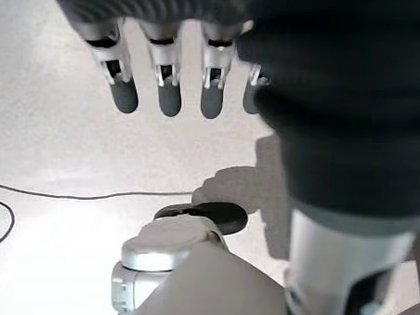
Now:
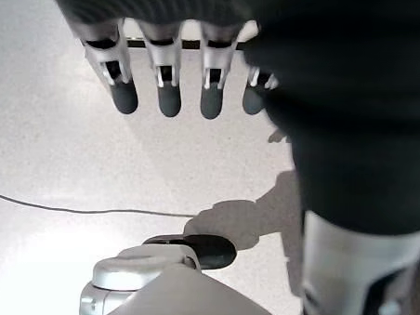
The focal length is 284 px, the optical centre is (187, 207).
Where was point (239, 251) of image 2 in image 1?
[250, 214]
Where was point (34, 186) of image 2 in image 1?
[38, 168]
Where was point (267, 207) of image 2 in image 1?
[274, 170]
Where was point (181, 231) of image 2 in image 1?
[190, 200]
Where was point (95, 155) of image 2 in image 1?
[96, 131]
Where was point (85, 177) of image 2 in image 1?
[89, 154]
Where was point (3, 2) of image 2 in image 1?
out of view
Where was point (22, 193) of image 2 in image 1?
[26, 177]
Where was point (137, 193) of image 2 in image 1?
[144, 167]
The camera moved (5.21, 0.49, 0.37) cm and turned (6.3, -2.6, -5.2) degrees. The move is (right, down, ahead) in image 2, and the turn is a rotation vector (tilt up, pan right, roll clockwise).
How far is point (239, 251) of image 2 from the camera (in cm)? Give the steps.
In image 1: (250, 214)
Lens distortion: small
Without the rotation = (250, 214) rotated by (-6.3, 2.6, 5.2) degrees = (262, 252)
Shift in x = 262 - 239 = 23 px
Pixels from centre = 262 - 187 = 75 px
Depth = (focal length × move right - pixels from centre × move ahead) / shift = (284 × 5.21 - 75 × 0.37) / 23 = (1479.64 - 27.75) / 23 = 1451.89 / 23 = 63.1 cm
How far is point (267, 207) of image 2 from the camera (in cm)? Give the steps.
In image 1: (274, 170)
Lens distortion: small
Without the rotation = (274, 170) rotated by (-6.3, 2.6, 5.2) degrees = (289, 210)
Shift in x = 289 - 267 = 22 px
Pixels from centre = 289 - 187 = 102 px
Depth = (focal length × move right - pixels from centre × move ahead) / shift = (284 × 5.21 - 102 × 0.37) / 22 = (1479.64 - 37.74) / 22 = 1441.9 / 22 = 65.5 cm
